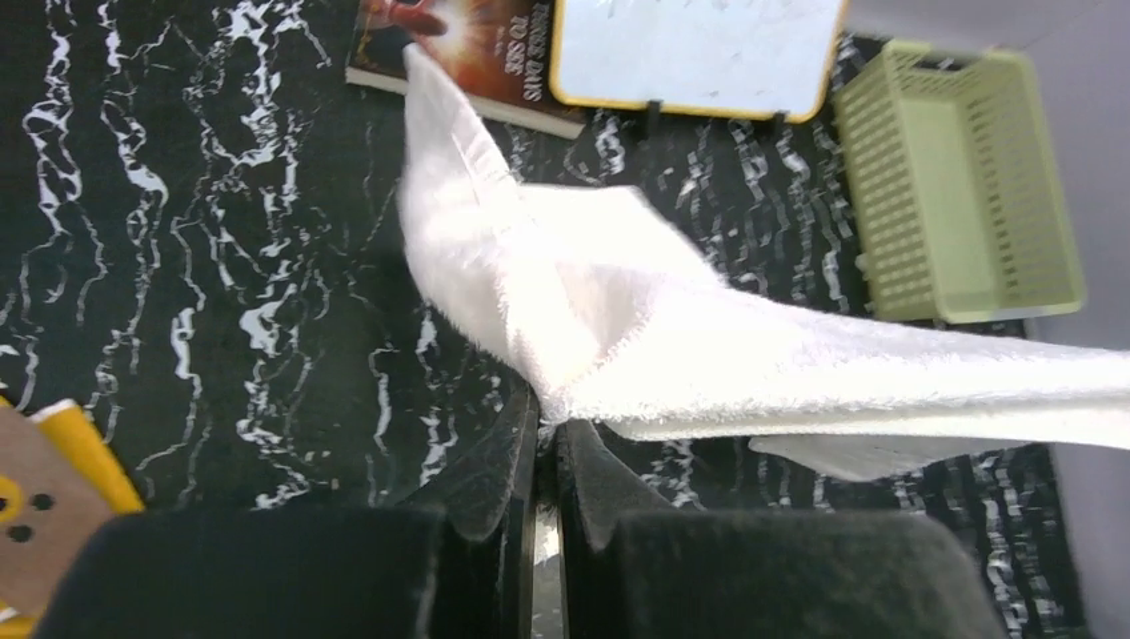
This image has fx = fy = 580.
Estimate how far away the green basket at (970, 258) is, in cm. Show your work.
True size: about 22.2 cm
Edges: (853, 197), (1053, 165)
Size in pixels = sqrt((1053 - 853)^2 + (197 - 165)^2) = 203 px
Depth = focal length * true size / size in pixels = 580 * 22.2 / 203 = 63.4 cm
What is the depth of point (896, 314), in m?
0.595
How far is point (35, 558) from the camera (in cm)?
33.7
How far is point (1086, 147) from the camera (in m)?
0.682
